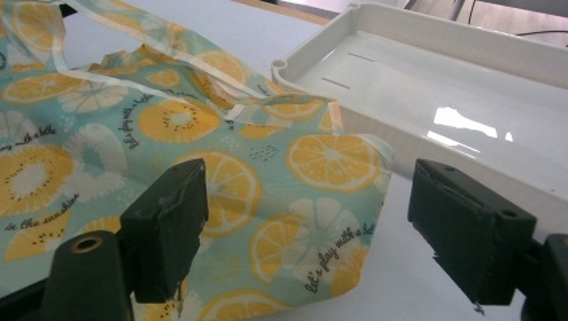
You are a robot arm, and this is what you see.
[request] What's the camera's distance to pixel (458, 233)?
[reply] Approximately 0.076 meters.
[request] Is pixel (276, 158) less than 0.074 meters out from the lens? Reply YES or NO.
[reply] NO.
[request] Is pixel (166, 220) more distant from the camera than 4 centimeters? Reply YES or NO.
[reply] YES.
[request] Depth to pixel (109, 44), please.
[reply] That's 0.388 meters.
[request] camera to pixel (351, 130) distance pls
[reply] That's 0.250 meters.
